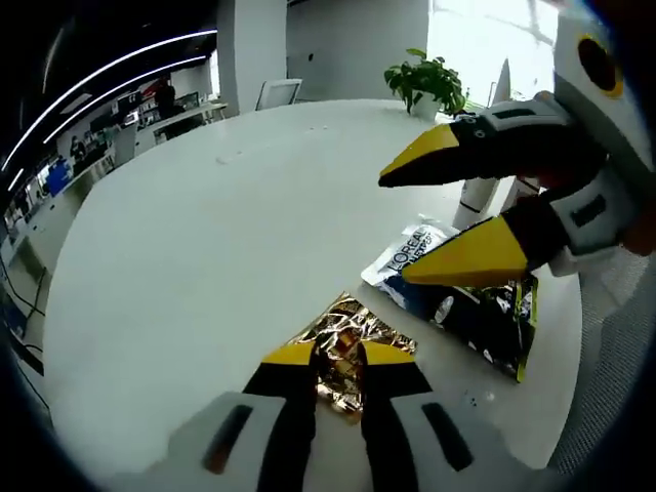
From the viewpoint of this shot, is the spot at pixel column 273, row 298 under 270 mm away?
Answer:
Yes.
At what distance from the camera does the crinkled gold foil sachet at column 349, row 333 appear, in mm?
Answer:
Around 124 mm.
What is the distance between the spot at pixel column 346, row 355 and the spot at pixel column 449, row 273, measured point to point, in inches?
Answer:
Around 3.0 in.
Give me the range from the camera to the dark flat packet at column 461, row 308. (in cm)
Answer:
Around 13.4 cm.
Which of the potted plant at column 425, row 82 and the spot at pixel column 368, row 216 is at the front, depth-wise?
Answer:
The spot at pixel column 368, row 216.
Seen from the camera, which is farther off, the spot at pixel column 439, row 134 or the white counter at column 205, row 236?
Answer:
The white counter at column 205, row 236.
